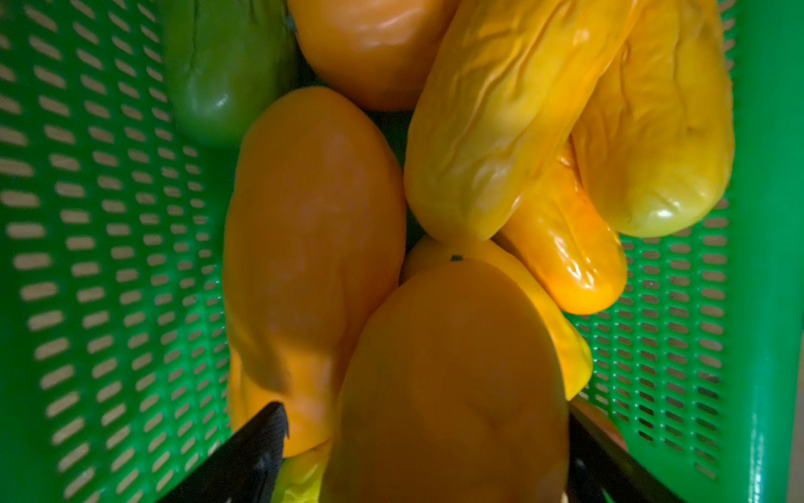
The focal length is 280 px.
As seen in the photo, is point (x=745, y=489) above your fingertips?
No.
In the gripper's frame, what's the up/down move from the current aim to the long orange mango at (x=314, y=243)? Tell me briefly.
Looks like 1.9 inches up.
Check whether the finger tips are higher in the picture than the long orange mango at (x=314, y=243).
No.
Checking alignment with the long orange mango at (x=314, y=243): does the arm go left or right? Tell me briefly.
Left, no doubt.
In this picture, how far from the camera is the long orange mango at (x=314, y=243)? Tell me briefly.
3.7 inches.
